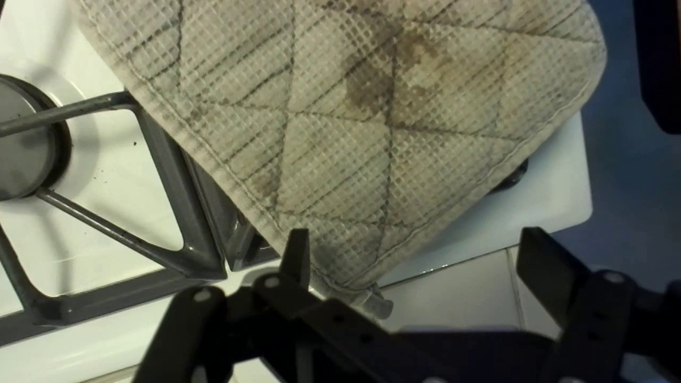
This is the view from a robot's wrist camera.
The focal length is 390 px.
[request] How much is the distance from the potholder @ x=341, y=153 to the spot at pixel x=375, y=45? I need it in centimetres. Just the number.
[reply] 5.2
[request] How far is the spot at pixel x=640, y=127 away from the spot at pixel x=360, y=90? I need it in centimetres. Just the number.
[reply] 135.0
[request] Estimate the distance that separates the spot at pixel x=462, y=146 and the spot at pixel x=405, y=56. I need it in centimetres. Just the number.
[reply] 5.0
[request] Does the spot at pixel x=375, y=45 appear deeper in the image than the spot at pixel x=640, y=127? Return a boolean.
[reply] False
